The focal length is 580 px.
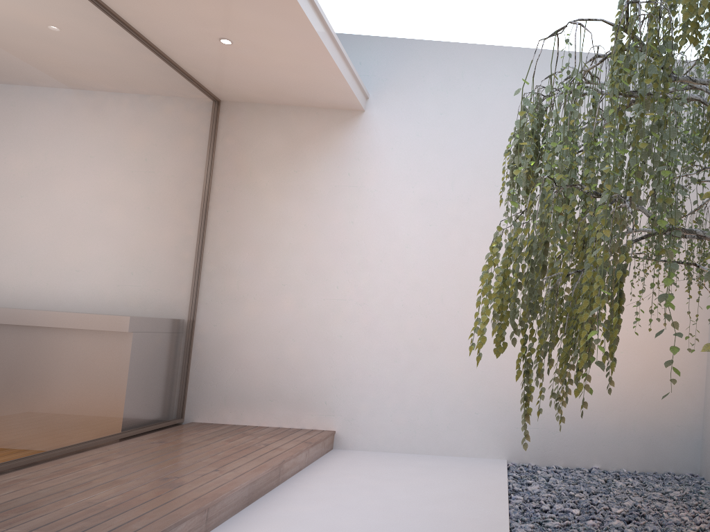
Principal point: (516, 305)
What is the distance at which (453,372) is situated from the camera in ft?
14.6

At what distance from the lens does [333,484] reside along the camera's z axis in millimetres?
3419

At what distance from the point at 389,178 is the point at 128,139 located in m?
1.68

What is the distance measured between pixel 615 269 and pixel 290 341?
3521 millimetres

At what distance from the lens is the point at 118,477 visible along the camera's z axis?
279 centimetres

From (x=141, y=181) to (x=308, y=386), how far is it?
177 cm

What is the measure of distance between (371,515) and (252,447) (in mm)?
1202

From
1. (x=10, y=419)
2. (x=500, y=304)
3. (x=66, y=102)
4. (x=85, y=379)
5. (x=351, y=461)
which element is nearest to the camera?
(x=500, y=304)

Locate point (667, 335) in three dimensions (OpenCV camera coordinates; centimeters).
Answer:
(115, 23, 450)

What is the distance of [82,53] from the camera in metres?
3.07

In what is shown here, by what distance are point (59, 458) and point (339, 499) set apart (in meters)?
1.53

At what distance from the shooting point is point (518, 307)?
160 centimetres

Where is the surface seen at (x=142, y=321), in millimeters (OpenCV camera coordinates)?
(-2438, 106, 3776)

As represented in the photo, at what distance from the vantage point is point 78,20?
3.02 metres

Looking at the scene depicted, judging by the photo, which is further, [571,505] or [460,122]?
[460,122]

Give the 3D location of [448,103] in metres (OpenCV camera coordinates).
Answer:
(-0.58, -1.57, 4.54)

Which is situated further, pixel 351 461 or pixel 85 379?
pixel 351 461

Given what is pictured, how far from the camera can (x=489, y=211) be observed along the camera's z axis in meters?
4.51

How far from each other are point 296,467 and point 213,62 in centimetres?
270

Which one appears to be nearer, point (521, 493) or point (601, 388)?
point (521, 493)

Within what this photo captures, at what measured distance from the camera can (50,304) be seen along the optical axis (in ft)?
9.83

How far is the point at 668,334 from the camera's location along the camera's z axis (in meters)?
4.50

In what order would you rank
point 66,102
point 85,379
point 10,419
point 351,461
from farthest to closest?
point 351,461 > point 85,379 > point 66,102 > point 10,419
